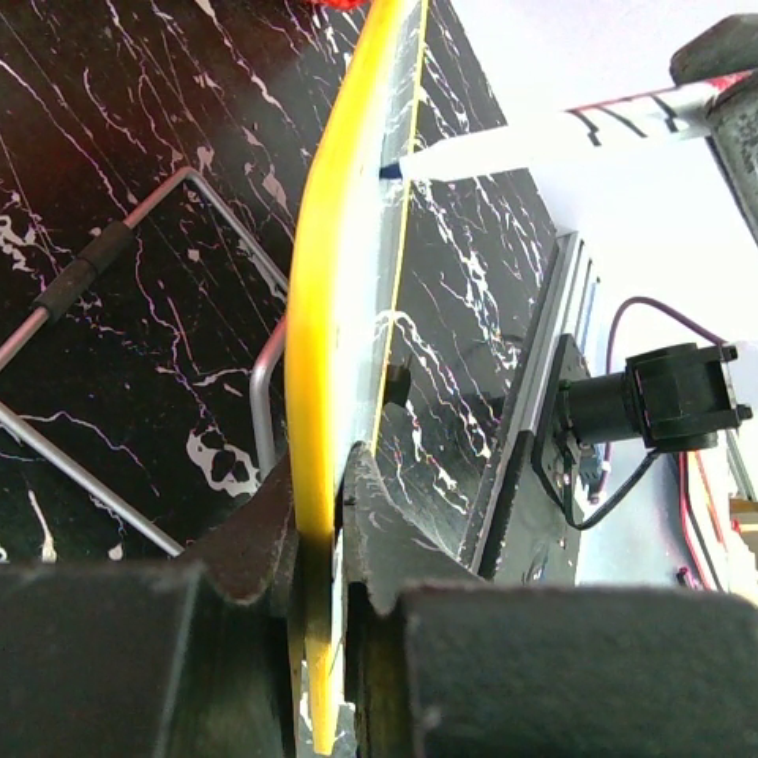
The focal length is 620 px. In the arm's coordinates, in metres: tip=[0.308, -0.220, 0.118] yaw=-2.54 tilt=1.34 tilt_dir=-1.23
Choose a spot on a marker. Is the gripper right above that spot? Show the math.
Marker: at (667, 114)
Where the gripper would land: (89, 510)
Error right in the picture: about 0.002 m
Error up in the picture: about 0.054 m
Picture right, in the arm's axes = (cos(yaw), sin(yaw)) = (cos(-2.54), sin(-2.54)) = (-0.824, -0.566)
Picture up, in the arm's axes = (-sin(yaw), cos(yaw)) = (0.566, -0.824)
Move = error right * picture right + error up * picture up = 0.002 * (-0.824, -0.566) + 0.054 * (0.566, -0.824) = (0.029, -0.046) m
Goal = tip + move = (0.308, -0.220) + (0.029, -0.046) = (0.337, -0.266) m
Distance to move = sqrt(0.029^2 + (-0.046)^2) = 0.054 m
Lined up (within 0.02 m)? 0.054 >= 0.02, so no
